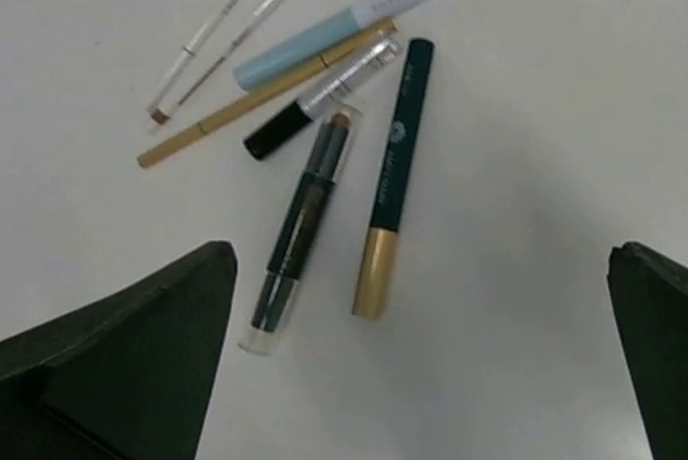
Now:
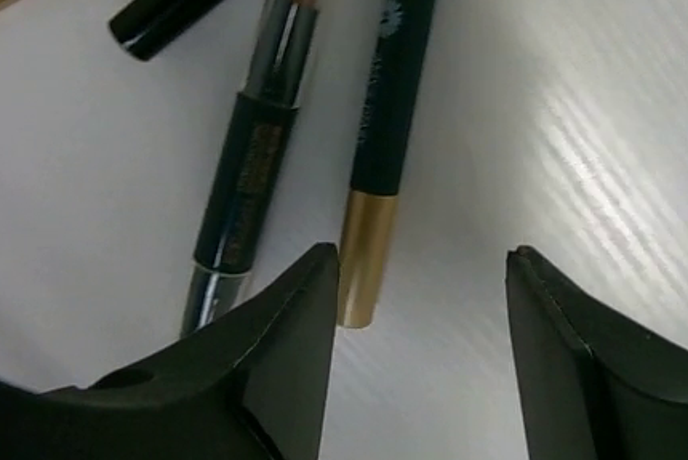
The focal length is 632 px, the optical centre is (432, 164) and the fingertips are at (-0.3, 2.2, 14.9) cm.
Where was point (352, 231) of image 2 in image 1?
[367, 253]
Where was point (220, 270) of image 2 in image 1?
[282, 274]
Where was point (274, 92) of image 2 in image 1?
[321, 171]
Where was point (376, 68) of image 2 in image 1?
[389, 159]
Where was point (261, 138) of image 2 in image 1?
[312, 194]
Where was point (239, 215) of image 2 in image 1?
[296, 241]
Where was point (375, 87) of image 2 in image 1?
[388, 169]
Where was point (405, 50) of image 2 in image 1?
[399, 148]
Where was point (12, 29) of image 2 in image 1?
[198, 151]
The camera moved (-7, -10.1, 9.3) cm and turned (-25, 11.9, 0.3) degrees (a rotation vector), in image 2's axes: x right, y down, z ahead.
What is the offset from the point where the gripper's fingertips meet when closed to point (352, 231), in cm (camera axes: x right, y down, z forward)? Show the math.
Match in image 1: (367, 253)
Lens distortion: small
Corrected for the turn = (367, 253) rotated by (25, -11.9, -0.3) degrees = (222, -32)
Parallax in y = -32 − 231 = -263 px
Pixels from centre = -32 − 164 = -196 px
Depth = (focal length × move down − pixels from centre × move ahead) ÷ parallax = (632 × (-10.1) − (-196) × 9.3) ÷ (-263) = (-6383.2 − (-1822.8)) ÷ (-263) = -4560.4 ÷ (-263) = 17.3 cm
Right of the camera = (x − centre x) × depth ÷ focal length = (352 − 432) × 17.3 ÷ 632 = -2.2 cm
Down from the camera = (y − centre y) × depth ÷ focal length = (231 − 164) × 17.3 ÷ 632 = 1.8 cm
From the fingertips = (right, down, depth) − fingertips = (-2.2, 1.8, 17.3) − (-0.3, 2.2, 14.9) = (-1.9, -0.4, 2.4) cm
If I closed now, would that point be between the fingertips? no
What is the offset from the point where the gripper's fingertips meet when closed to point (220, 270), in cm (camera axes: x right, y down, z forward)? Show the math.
Match in image 1: (282, 274)
Lens distortion: small
Corrected for the turn = (282, 274) rotated by (25, -11.9, -0.3) degrees = (127, -9)
Parallax in y = -9 − 270 = -279 px
Pixels from centre = -9 − 164 = -173 px
Depth = (focal length × move down − pixels from centre × move ahead) ÷ parallax = (632 × (-10.1) − (-173) × 9.3) ÷ (-279) = (-6383.2 − (-1608.9)) ÷ (-279) = -4774.3 ÷ (-279) = 17.1 cm
Right of the camera = (x − centre x) × depth ÷ focal length = (220 − 432) × 17.1 ÷ 632 = -5.7 cm
Down from the camera = (y − centre y) × depth ÷ focal length = (270 − 164) × 17.1 ÷ 632 = 2.9 cm
From the fingertips = (right, down, depth) − fingertips = (-5.7, 2.9, 17.1) − (-0.3, 2.2, 14.9) = (-5.4, 0.7, 2.2) cm
If I closed now, would that point be between the fingertips? no
